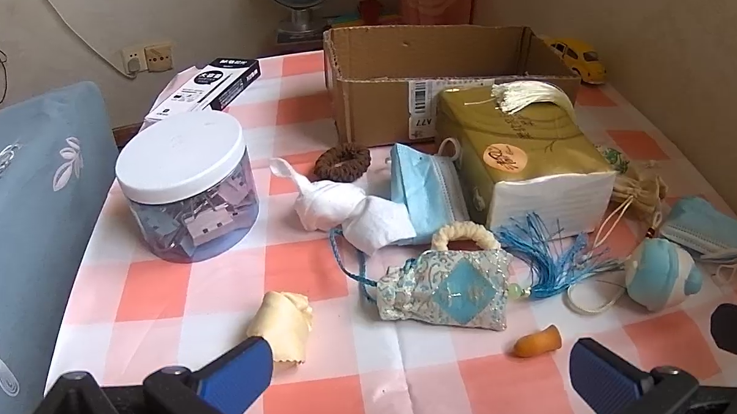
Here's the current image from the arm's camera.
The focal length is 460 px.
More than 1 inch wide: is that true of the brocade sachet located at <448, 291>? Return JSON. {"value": true}
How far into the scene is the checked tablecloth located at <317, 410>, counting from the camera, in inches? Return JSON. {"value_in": 8.9}
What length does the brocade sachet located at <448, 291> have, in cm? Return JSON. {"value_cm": 7.4}
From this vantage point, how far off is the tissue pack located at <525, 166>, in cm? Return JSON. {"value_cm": 28.9}
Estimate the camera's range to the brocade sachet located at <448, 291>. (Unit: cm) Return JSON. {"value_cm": 25.7}
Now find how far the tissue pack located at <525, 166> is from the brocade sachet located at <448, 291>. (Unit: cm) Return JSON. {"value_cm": 9.8}
